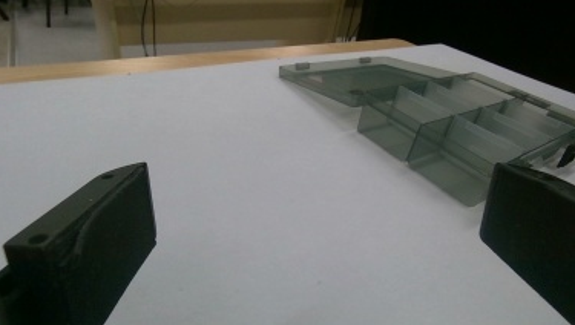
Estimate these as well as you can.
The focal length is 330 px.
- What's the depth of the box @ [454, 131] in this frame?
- 0.292 m
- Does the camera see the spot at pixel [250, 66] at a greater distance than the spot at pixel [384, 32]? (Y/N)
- N
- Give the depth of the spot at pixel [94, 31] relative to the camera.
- 2.462 m
